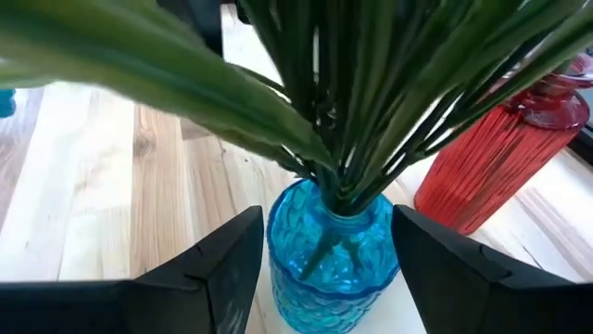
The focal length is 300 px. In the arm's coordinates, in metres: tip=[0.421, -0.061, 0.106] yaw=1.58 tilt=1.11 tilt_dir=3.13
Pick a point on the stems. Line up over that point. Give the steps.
Stems: at (366, 111)
Spot straight below the gripper: (329, 220)
Gap right in the picture ≈ 0.005 m
Gap up in the picture ≈ -0.001 m
Picture right, in the arm's axes = (cos(yaw), sin(yaw)) = (cos(1.58), sin(1.58)) = (-0.009, 1.000)
Picture up, in the arm's axes = (-sin(yaw), cos(yaw)) = (-1.000, -0.009)
Move = gap right × picture right + gap up × picture up = 0.005 × (-0.009, 1.000) + (-0.001) × (-1.000, -0.009) = (0.001, 0.005) m
Target = tip + move = (0.421, -0.061) + (0.001, 0.005) = (0.422, -0.056) m
Distance to move = √(0.001² + 0.005²) = 0.005 m
Lined up already (within 0.02 m)? 0.005 < 0.02, so yes
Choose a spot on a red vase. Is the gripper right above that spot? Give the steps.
Red vase: at (491, 158)
Spot straight below the gripper: (329, 220)
Gap right in the picture ≈ 0.099 m
Gap up in the picture ≈ 0.058 m
Picture right, in the arm's axes = (cos(yaw), sin(yaw)) = (cos(1.58), sin(1.58)) = (-0.009, 1.000)
Picture up, in the arm's axes = (-sin(yaw), cos(yaw)) = (-1.000, -0.009)
Move = gap right × picture right + gap up × picture up = 0.099 × (-0.009, 1.000) + 0.058 × (-1.000, -0.009) = (-0.059, 0.098) m
Target = tip + move = (0.421, -0.061) + (-0.059, 0.098) = (0.362, 0.037) m
Distance to move = √((-0.059)² + 0.098²) = 0.114 m
Lined up (within 0.02 m)? 0.114 ≥ 0.02, so no
